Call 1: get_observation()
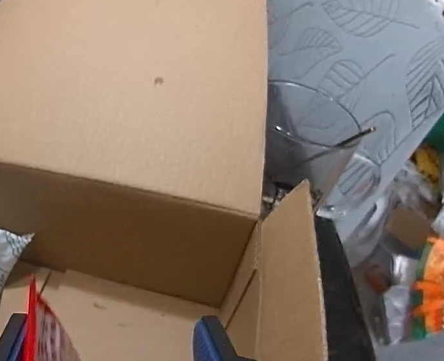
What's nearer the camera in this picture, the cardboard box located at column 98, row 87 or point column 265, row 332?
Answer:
Point column 265, row 332
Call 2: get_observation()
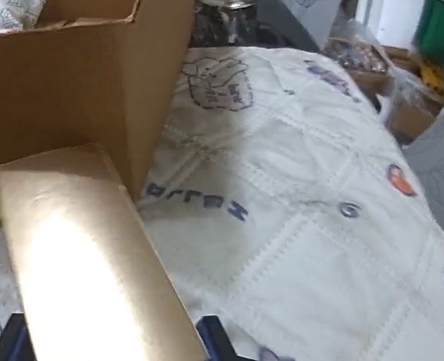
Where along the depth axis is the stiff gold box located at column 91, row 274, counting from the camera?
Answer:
~111 mm
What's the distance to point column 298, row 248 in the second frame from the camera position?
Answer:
~170 mm
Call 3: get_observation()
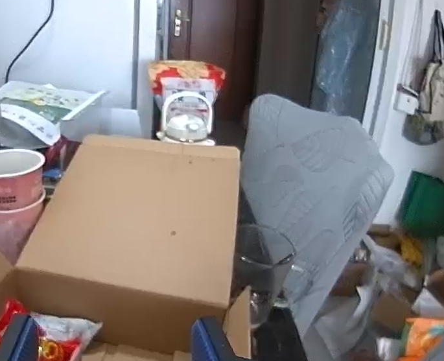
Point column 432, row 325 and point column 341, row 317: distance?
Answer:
~424 mm
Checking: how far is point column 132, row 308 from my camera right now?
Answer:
~386 mm
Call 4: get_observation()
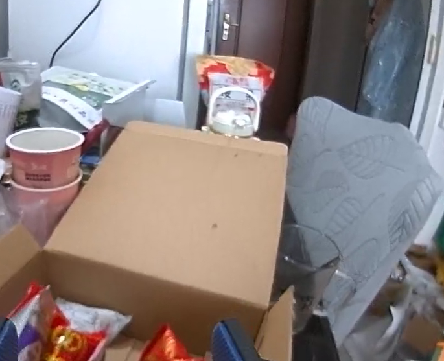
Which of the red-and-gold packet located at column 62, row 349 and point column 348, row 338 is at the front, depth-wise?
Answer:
The red-and-gold packet located at column 62, row 349
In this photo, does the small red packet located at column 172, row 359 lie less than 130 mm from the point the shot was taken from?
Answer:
No
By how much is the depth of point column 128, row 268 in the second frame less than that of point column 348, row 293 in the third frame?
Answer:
1541 mm
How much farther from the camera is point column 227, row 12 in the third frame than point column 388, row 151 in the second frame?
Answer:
3386 mm
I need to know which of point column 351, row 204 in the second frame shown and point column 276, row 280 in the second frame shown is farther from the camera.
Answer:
Point column 351, row 204 in the second frame shown
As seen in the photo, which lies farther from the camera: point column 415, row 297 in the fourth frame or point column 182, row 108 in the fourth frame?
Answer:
Point column 415, row 297 in the fourth frame
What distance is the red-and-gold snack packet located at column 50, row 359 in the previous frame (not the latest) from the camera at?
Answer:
~300 mm
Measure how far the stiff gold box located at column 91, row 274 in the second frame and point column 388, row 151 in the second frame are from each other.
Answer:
~197 mm
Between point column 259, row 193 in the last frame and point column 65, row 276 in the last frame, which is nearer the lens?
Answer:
Point column 65, row 276 in the last frame
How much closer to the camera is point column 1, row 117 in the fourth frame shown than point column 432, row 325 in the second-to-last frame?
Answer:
747 mm
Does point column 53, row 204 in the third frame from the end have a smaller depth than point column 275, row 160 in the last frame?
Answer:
Yes
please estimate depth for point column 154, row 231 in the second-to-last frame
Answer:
~436 mm
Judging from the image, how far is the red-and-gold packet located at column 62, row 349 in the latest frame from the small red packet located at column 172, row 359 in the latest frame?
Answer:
~98 mm
